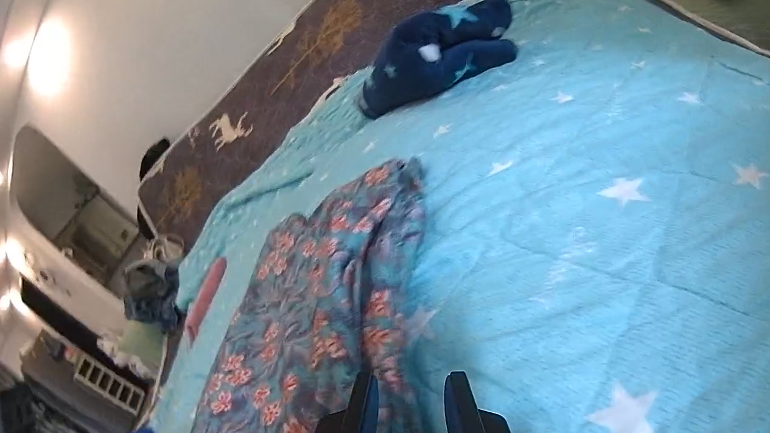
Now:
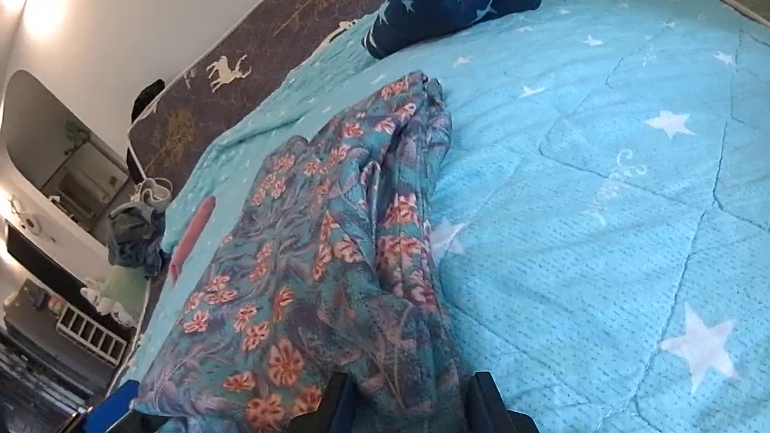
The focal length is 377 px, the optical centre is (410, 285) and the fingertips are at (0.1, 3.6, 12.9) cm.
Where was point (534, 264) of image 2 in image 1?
[486, 350]
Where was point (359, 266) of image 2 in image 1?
[341, 360]
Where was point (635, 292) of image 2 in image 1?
[567, 372]
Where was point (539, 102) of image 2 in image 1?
[506, 179]
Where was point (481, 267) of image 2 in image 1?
[445, 351]
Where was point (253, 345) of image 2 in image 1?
[270, 422]
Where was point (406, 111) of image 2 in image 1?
[382, 207]
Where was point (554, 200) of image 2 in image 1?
[509, 286]
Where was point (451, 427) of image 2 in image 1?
out of view
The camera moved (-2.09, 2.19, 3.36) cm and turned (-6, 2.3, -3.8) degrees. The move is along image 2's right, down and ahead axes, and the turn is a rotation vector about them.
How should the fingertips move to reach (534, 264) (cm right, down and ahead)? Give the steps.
Same point in image 1: (486, 350)
Lens distortion: small
Without the rotation = (486, 350) rotated by (6, -2.3, 3.8) degrees = (466, 314)
Parallax in x = 466 - 534 = -68 px
Pixels from centre = 466 - 410 = 56 px
Depth = (focal length · move right - pixels from centre · move ahead) / parallax = (377 · (-2.09) - 56 · 3.36) / (-68) = (-787.93 - 188.16) / (-68) = -976.09 / (-68) = 14.4 cm
Right of the camera ≈ 4.9 cm
Down from the camera ≈ -0.8 cm
Offset = (right, down, depth) - fingertips = (4.9, -0.8, 14.4) - (0.1, 3.6, 12.9) = (4.8, -4.4, 1.5) cm
Would closing now pinch that exact spot? no
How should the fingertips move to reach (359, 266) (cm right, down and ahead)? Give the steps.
Same point in image 1: (341, 360)
Lens distortion: small
Without the rotation = (341, 360) rotated by (6, -2.3, 3.8) degrees = (323, 315)
Parallax in y = 315 - 266 = 49 px
Pixels from centre = 315 - 285 = 30 px
Depth = (focal length · move down - pixels from centre · move ahead) / parallax = (377 · 2.19 - 30 · 3.36) / 49 = (825.63 - 100.8) / 49 = 724.83 / 49 = 14.8 cm
Right of the camera = (x - centre x) · depth / focal length = (359 - 410) · 14.8 / 377 = -2.0 cm
Down from the camera = (y - centre y) · depth / focal length = (266 - 285) · 14.8 / 377 = -0.7 cm
Offset = (right, down, depth) - fingertips = (-2.0, -0.7, 14.8) - (0.1, 3.6, 12.9) = (-2.1, -4.3, 1.9) cm
Would closing now pinch that exact spot? no
